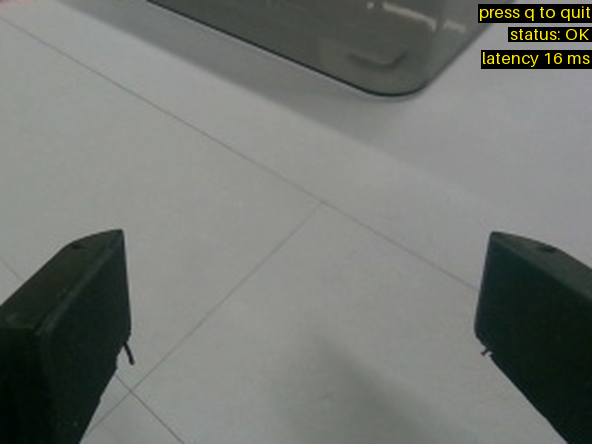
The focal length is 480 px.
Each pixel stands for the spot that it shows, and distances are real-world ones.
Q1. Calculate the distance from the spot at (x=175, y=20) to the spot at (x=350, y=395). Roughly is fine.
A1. 220 mm

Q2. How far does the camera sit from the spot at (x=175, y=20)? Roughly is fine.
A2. 261 mm

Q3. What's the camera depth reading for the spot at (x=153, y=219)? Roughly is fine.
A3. 175 mm

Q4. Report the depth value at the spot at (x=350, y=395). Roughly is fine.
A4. 136 mm

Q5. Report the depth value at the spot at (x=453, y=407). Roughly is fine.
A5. 134 mm

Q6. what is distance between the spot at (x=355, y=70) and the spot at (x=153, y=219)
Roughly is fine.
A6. 110 mm

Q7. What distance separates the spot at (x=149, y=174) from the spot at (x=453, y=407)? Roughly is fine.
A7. 137 mm

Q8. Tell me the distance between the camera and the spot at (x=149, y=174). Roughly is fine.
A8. 189 mm

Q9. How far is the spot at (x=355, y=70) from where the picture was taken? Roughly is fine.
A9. 215 mm

